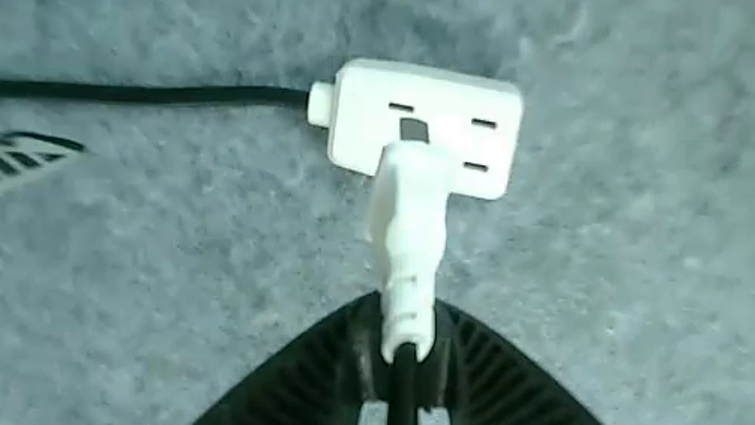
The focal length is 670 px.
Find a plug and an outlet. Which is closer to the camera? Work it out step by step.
Plug: pixel (409, 204), depth ~ 11.5 cm
Outlet: pixel (473, 120), depth ~ 17.7 cm
Depths: 11.5 < 17.7
Answer: plug
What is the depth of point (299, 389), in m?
0.100
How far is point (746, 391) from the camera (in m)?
0.230
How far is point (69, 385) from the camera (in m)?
0.224
